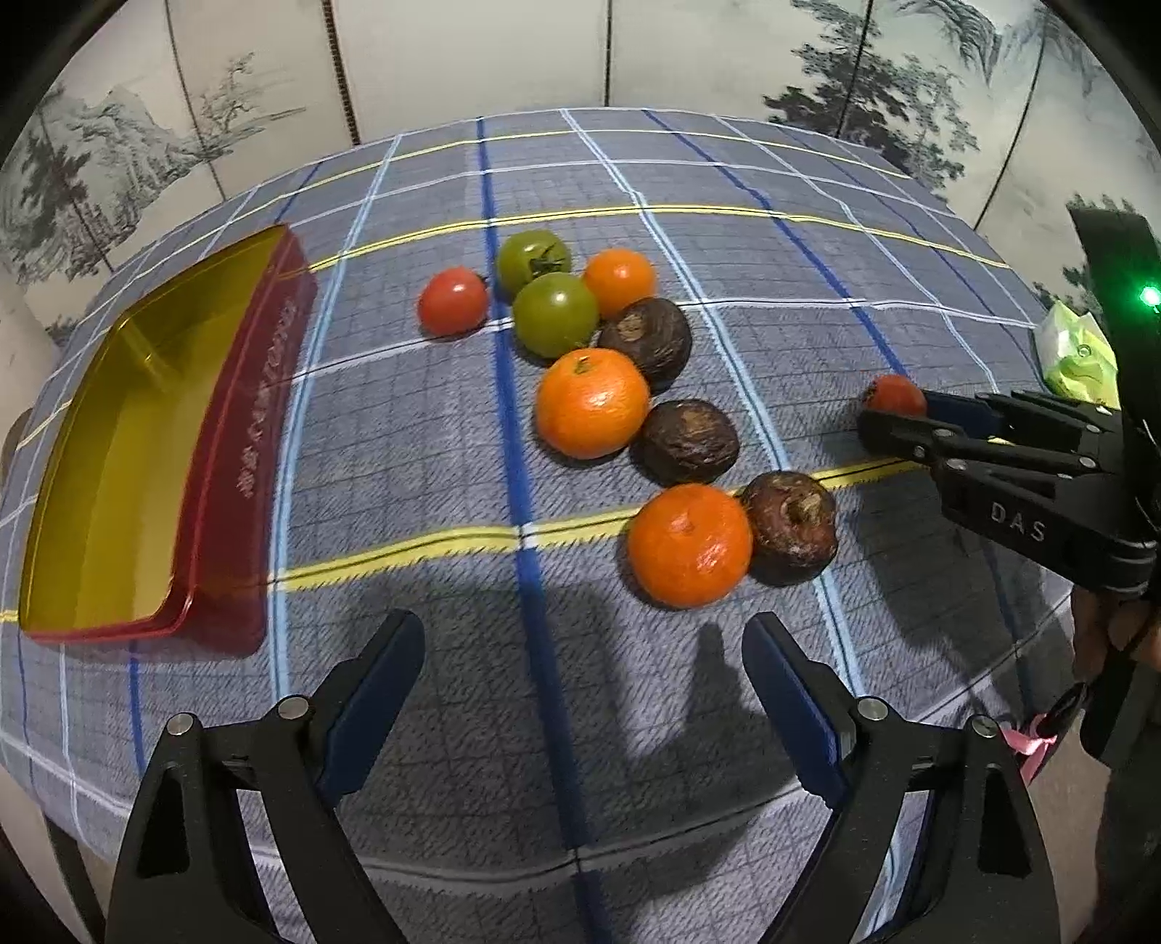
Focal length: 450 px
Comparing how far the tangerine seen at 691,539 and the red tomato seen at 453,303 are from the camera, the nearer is the tangerine.
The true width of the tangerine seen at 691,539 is four centimetres.
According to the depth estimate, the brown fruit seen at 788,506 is thirteen centimetres from the camera.
